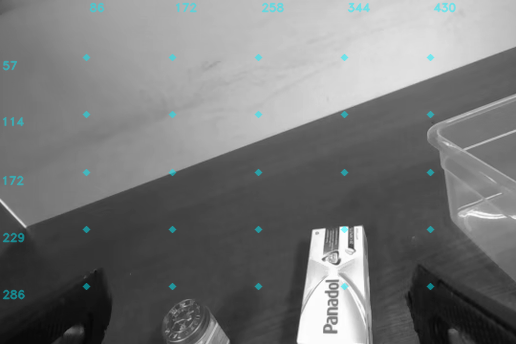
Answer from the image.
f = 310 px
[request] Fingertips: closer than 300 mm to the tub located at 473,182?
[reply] Yes.
